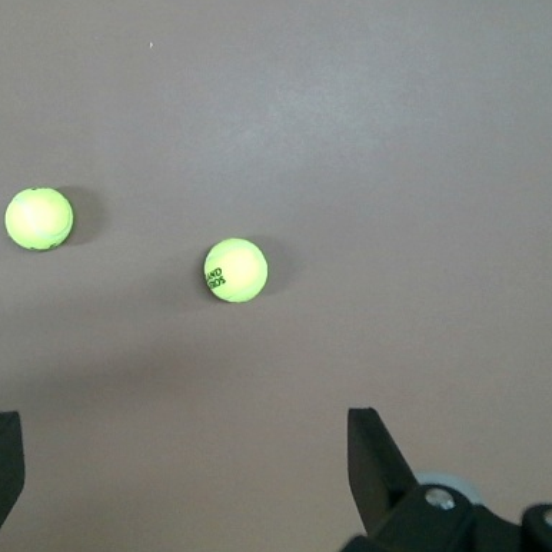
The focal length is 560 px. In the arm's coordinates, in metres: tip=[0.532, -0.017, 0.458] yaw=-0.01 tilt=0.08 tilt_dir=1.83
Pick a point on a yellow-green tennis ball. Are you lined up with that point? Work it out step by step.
Yellow-green tennis ball: pixel (236, 265)
Spot straight below the gripper: (217, 260)
Error right in the picture ≈ 0.020 m
Error up in the picture ≈ -0.005 m
Picture right, in the arm's axes = (cos(yaw), sin(yaw)) = (cos(-0.01), sin(-0.01)) = (1.000, -0.010)
Picture up, in the arm's axes = (-sin(yaw), cos(yaw)) = (0.010, 1.000)
Move = error right × picture right + error up × picture up = 0.020 × (1.000, -0.010) + (-0.005) × (0.010, 1.000) = (0.020, -0.005) m
New position = tip + move = (0.532, -0.017) + (0.020, -0.005) = (0.552, -0.022) m
Distance to move = √(0.020² + (-0.005)²) = 0.021 m
Lined up (within 0.02 m)? 0.021 ≥ 0.02, so no
